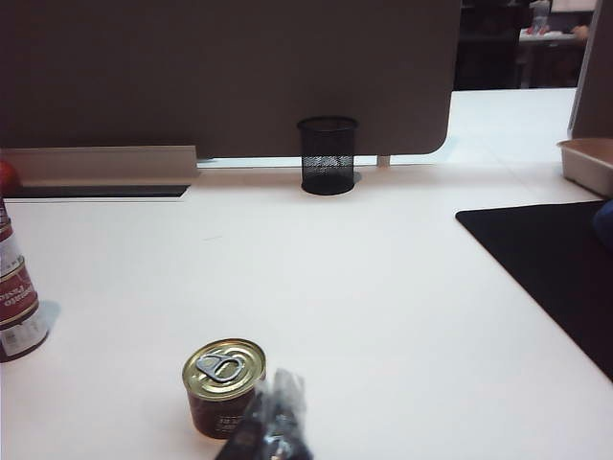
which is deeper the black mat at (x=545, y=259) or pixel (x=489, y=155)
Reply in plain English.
Comparing how far the black mat at (x=545, y=259) and pixel (x=489, y=155) are from the camera, the farther is pixel (x=489, y=155).

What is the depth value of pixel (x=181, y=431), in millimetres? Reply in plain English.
Along the camera's viewing axis, pixel (x=181, y=431) is 286 mm out.

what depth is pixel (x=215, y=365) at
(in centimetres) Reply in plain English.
Pixel (x=215, y=365) sits 28.8 cm from the camera.

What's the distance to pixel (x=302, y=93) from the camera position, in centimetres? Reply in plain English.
Pixel (x=302, y=93) appears at a camera distance of 70.3 cm.

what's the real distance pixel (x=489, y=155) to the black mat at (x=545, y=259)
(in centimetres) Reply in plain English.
A straight line from pixel (x=489, y=155) to the black mat at (x=545, y=259) would be 37.8 cm long.

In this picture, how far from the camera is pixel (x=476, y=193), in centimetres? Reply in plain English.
The depth of pixel (x=476, y=193) is 63.5 cm.

